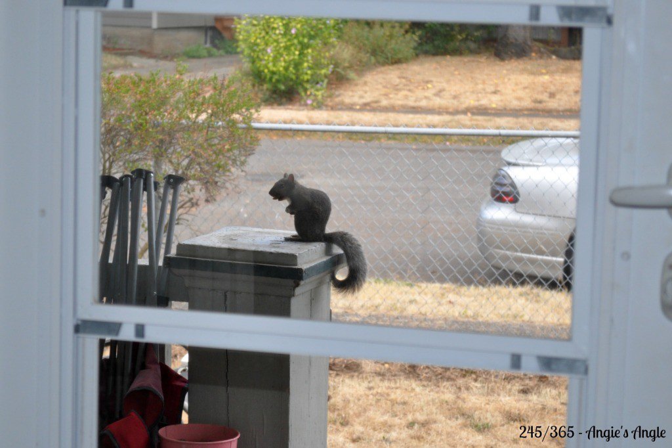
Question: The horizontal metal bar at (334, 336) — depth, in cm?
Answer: Depth: 135.9cm.

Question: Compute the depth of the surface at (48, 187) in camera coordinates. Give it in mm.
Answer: Looks like 1377mm.

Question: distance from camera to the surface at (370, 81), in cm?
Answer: About 151.3cm.

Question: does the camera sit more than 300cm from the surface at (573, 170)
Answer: Nope

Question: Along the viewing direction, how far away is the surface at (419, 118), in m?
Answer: Estimated at 1.564m.

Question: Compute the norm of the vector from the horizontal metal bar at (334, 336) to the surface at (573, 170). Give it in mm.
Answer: Somewhere around 394mm.

